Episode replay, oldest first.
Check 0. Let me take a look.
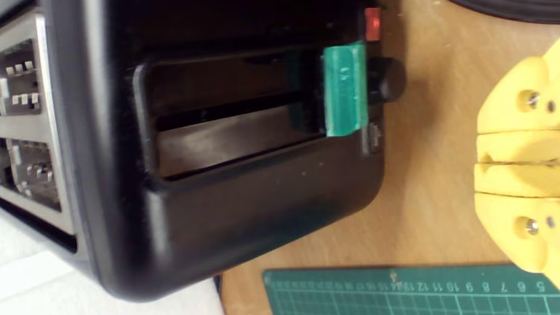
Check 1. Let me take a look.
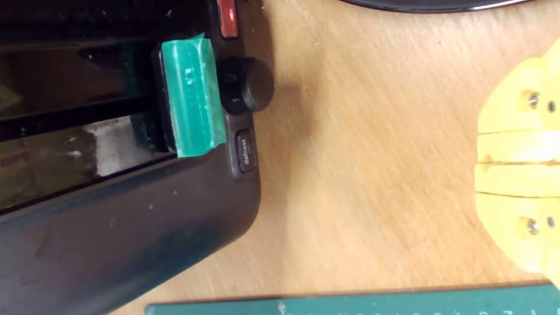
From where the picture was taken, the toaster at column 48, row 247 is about 0.184 meters away.
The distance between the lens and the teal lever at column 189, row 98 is 0.231 meters.
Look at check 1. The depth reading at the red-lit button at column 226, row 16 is 0.272 meters.
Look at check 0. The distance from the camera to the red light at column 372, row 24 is 0.354 meters.
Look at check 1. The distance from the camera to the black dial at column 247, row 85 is 0.262 meters.
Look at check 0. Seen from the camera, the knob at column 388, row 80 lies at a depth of 0.341 meters.
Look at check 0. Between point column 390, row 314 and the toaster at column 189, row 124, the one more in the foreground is the toaster at column 189, row 124.
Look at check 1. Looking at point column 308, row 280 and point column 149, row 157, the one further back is point column 308, row 280.
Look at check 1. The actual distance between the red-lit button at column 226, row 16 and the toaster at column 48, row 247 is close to 0.166 meters.
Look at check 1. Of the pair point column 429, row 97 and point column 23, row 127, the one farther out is point column 429, row 97.
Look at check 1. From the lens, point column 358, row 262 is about 0.313 meters away.
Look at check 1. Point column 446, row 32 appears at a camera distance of 0.253 meters.
